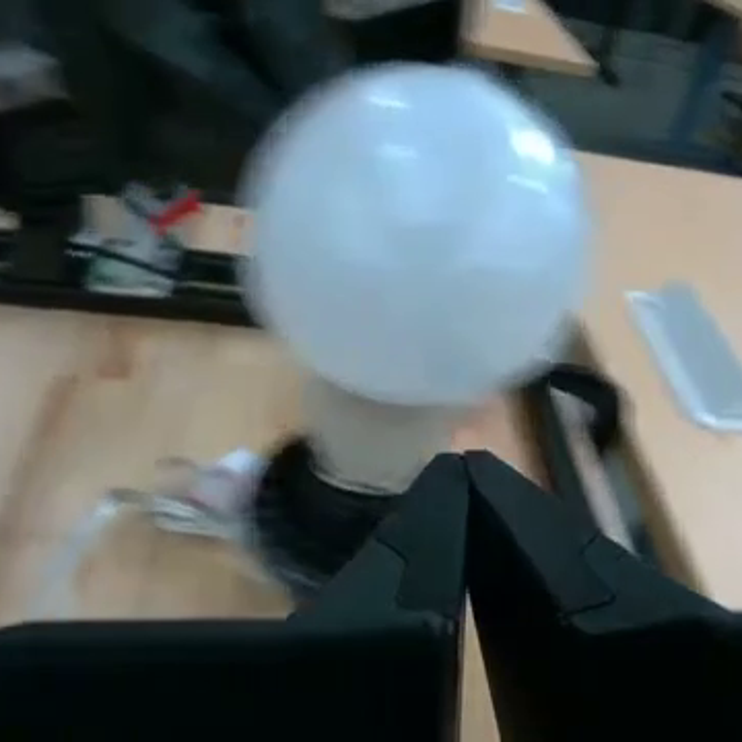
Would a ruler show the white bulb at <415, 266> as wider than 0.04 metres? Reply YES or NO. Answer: YES
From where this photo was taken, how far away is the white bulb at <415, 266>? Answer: 4.1 inches
